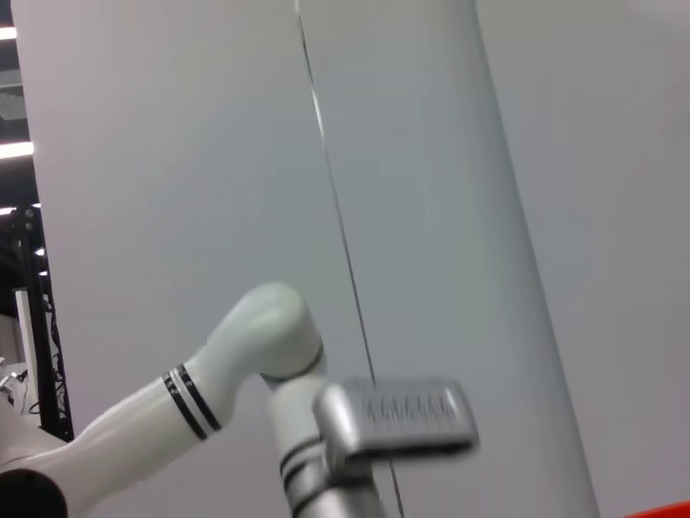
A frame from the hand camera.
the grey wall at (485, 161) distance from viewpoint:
954 mm
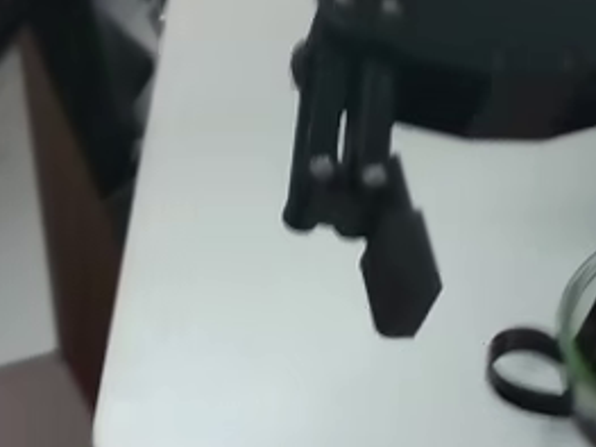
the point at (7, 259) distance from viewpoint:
832 mm
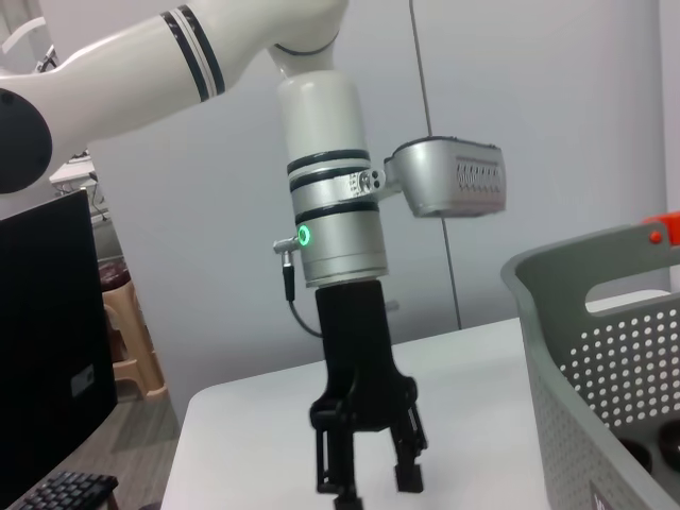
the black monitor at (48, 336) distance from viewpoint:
844 mm
